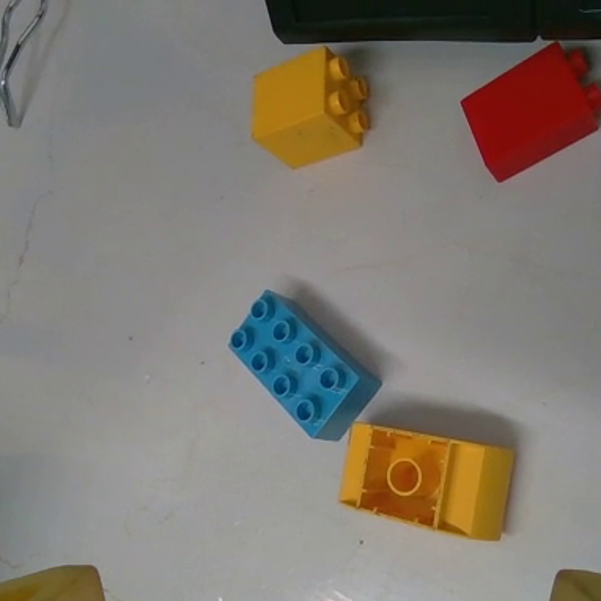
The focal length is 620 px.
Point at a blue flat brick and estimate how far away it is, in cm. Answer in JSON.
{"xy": [302, 362], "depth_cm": 24.9}
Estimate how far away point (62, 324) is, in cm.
38.2
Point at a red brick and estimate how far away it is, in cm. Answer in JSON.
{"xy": [529, 110], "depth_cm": 21.8}
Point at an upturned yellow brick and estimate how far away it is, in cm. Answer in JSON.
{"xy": [430, 480], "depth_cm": 21.5}
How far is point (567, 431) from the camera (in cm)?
20.9
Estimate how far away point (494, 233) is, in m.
0.234
